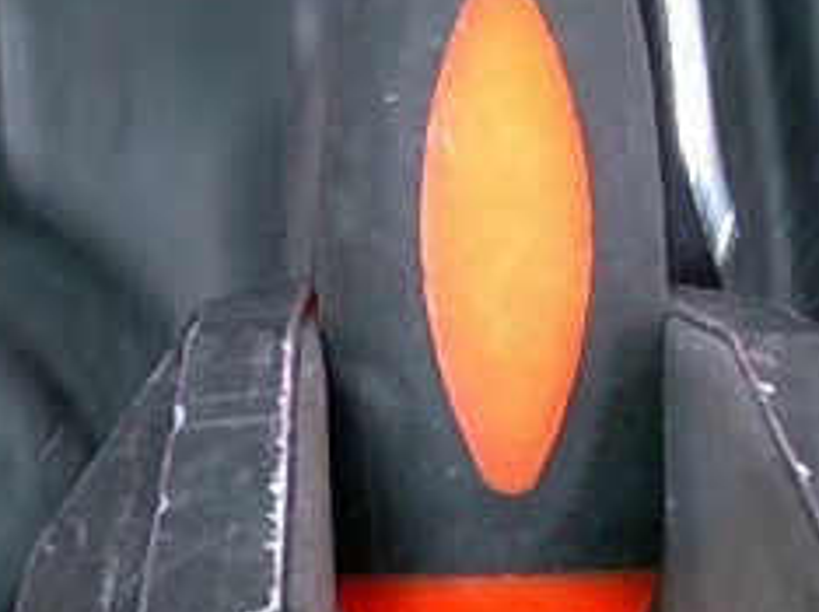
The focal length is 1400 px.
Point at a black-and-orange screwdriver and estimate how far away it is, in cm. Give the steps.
Position in the image: (488, 239)
Edges: (330, 76), (649, 76)
Span in the image = 649 - 330 = 319 px
Physical span ≈ 2.1 cm
Depth = focal length * physical span / span in the image = 1400 * 2.1 / 319 = 9.2 cm
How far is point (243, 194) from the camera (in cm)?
12.8
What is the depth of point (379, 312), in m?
0.088
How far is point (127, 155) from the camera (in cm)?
12.7
